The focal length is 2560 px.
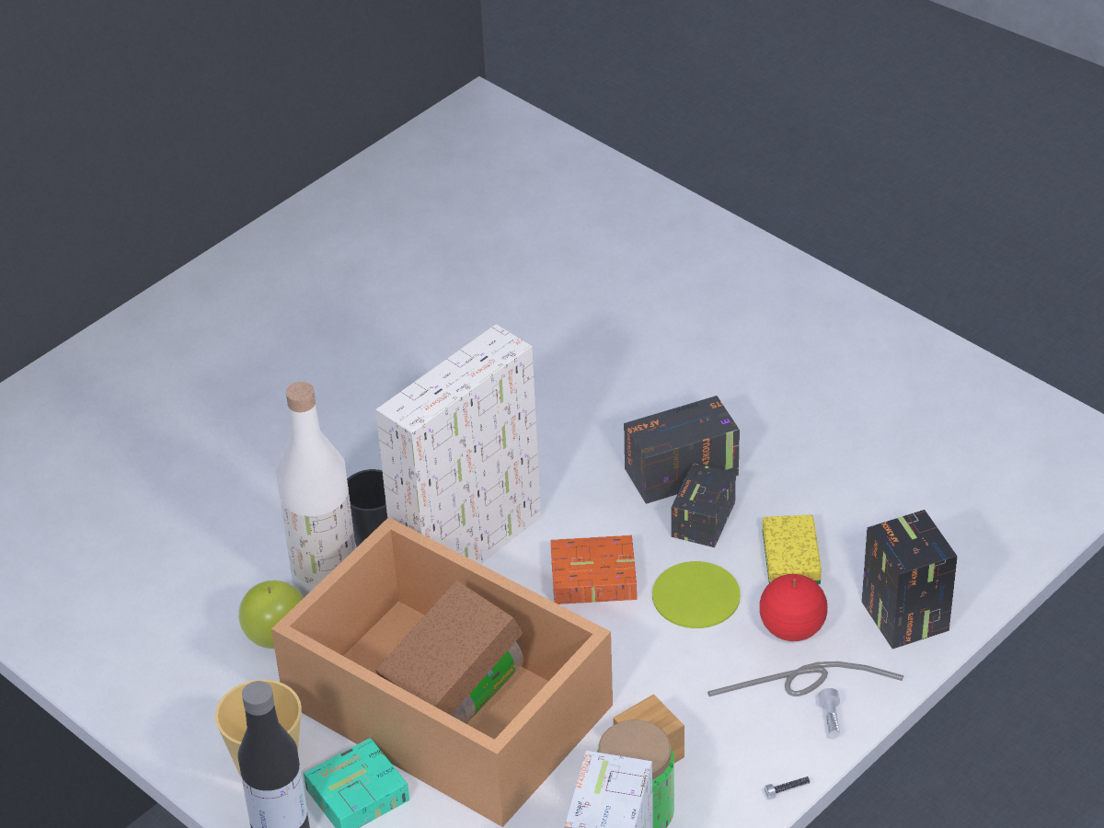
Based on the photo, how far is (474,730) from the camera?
102.43 inches

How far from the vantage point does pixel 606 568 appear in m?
2.886

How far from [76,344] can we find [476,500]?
2.177 ft

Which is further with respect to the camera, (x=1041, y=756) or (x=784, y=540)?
(x=1041, y=756)

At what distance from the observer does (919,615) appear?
2.798 meters

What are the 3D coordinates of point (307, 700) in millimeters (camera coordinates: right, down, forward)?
(-264, 309, 2757)

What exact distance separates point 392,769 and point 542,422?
57.6cm

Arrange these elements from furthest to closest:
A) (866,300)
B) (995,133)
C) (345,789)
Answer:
(995,133) > (866,300) > (345,789)

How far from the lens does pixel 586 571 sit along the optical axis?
2883 millimetres

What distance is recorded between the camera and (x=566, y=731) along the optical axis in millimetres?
2699

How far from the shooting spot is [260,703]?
2.492 m

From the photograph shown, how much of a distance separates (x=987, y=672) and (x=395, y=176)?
1.272 meters

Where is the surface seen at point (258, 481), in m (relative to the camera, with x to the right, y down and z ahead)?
(-0.349, 0.081, 3.045)

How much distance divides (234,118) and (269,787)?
3.458 feet

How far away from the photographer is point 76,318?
3.238 metres

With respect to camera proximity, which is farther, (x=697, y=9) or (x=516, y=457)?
(x=697, y=9)

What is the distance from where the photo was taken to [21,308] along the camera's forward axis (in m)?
3.155

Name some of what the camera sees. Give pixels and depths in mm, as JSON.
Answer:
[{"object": "box", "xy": [465, 447], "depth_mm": 2797}]
